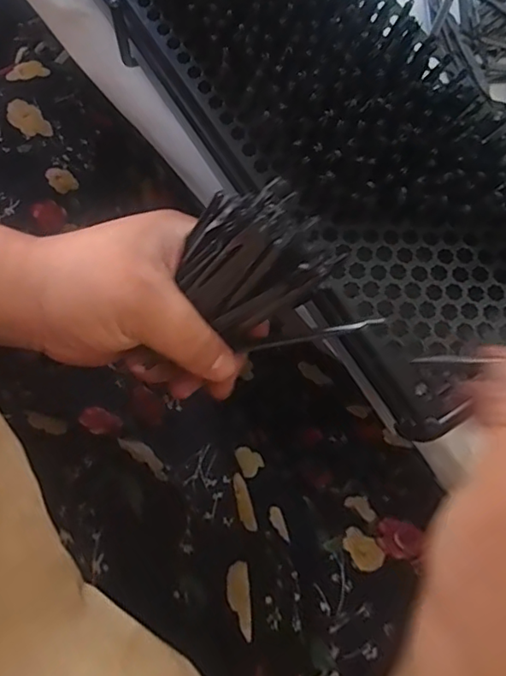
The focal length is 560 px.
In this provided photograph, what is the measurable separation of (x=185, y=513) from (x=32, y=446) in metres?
0.096

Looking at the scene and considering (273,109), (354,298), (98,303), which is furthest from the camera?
(354,298)

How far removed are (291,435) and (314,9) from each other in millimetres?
429

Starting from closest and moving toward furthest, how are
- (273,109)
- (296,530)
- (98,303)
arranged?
(98,303) → (273,109) → (296,530)

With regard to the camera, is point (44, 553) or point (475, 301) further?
point (475, 301)

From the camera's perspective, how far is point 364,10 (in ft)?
0.920

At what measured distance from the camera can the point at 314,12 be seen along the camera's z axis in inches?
10.87

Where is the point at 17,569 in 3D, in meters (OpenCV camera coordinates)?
(-0.096, 0.090, 0.242)

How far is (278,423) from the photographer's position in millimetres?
635

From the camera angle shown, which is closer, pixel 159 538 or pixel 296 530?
pixel 159 538

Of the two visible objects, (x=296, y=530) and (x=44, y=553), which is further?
(x=296, y=530)

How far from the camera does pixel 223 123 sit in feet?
0.993

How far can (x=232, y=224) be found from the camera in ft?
0.782

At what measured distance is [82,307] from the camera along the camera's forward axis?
0.789 feet

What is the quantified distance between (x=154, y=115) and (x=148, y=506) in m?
0.272

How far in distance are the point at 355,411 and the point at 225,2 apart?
0.485 metres

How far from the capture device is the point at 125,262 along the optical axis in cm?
24.4

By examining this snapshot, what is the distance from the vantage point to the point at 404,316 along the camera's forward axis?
301 mm

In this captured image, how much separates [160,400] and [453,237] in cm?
21.4

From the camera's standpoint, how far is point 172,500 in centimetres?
33.7

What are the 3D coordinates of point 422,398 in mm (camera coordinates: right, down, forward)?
(82, 26, 299)

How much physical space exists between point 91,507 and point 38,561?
0.054 meters

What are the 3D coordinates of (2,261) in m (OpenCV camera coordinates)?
(-0.118, -0.036, 0.249)
